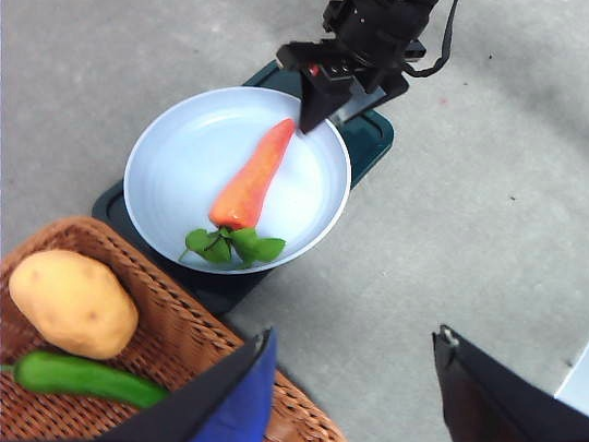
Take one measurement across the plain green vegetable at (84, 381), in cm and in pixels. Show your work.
Actual size ≈ 2.5 cm
Edge pixels: (82, 395), (88, 360)
Size in pixels = √((88 - 82)² + (395 - 360)²) = 36 px
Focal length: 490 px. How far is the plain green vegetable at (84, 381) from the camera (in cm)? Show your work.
Distance = focal length × actual size / size in pixels = 490 × 2.5 / 36 = 34.0 cm
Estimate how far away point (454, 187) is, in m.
0.50
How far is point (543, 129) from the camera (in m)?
0.54
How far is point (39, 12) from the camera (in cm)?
57.2
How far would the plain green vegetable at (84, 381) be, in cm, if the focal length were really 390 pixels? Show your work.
Distance = focal length × actual size / size in pixels = 390 × 2.5 / 36 = 27.1 cm
